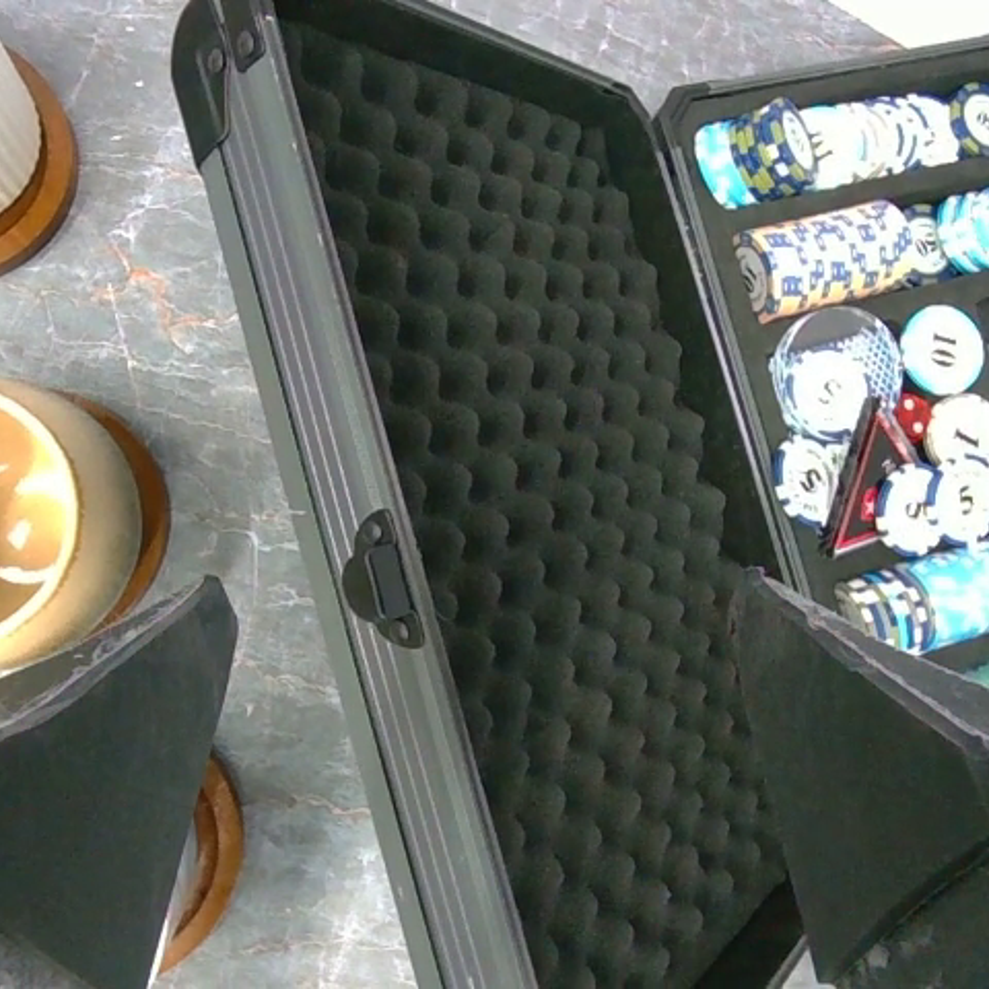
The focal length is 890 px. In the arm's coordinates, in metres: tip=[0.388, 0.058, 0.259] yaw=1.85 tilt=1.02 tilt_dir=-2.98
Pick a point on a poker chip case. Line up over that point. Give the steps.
Poker chip case: pixel (509, 340)
Spot straight below the gripper: (432, 600)
Offset right in the image ≈ 0.036 m
Offset up in the image ≈ 0.090 m
Image right, in the arm's axes = (cos(yaw), sin(yaw)) = (cos(1.85), sin(1.85)) = (-0.276, 0.961)
Image up, in the arm's axes = (-sin(yaw), cos(yaw)) = (-0.961, -0.276)
Move = offset right * image right + offset up * image up = 0.036 * (-0.276, 0.961) + 0.090 * (-0.961, -0.276) = (-0.096, 0.010) m
New position = tip + move = (0.388, 0.058) + (-0.096, 0.010) = (0.292, 0.068) m
Length of the move = sqrt((-0.096)^2 + 0.010^2) = 0.097 m
Lined up to begin with (within 0.02 m)? 0.097 >= 0.02, so no
